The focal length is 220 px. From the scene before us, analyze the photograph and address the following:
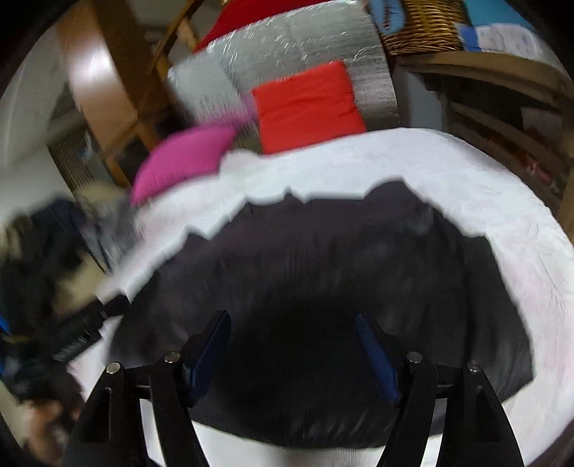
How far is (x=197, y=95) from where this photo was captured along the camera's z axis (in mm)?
781

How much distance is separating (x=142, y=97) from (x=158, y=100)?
102 mm

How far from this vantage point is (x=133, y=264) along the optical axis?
0.58 metres

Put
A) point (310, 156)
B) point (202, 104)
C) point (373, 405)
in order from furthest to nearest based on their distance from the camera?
point (202, 104)
point (310, 156)
point (373, 405)

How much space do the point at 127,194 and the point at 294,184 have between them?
748 millimetres

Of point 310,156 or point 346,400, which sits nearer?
point 346,400

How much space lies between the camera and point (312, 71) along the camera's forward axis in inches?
26.08

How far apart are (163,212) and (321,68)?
0.83m

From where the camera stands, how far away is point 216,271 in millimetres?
271

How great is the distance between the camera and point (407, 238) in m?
0.20

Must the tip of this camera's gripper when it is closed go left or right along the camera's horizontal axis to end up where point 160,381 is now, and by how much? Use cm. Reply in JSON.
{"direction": "left", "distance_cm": 4.4}

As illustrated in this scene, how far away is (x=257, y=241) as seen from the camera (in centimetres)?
28.4

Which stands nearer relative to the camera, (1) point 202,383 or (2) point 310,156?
(1) point 202,383

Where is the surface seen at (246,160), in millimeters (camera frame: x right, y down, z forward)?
(-147, -304, 691)

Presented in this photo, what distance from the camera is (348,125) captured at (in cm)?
67.6

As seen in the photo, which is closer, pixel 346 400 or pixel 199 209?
pixel 346 400

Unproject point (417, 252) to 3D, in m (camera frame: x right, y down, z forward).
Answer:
(0.117, 0.002, 0.179)

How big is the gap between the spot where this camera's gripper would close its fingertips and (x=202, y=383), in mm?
72

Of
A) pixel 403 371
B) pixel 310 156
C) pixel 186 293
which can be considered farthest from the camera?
pixel 310 156

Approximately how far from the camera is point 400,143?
1.531ft

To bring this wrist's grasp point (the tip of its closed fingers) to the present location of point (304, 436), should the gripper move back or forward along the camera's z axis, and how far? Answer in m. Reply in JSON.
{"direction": "back", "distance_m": 0.021}

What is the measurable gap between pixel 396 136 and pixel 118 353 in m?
0.78

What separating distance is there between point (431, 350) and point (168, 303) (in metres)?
0.30

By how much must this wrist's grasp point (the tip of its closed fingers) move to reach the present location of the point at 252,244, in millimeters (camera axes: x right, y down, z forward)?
(-50, -45, 154)

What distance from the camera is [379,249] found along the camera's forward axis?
19.7 centimetres

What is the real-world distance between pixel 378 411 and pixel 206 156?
74.2 centimetres

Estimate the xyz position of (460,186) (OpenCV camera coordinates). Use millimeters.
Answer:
(303, -114, 295)
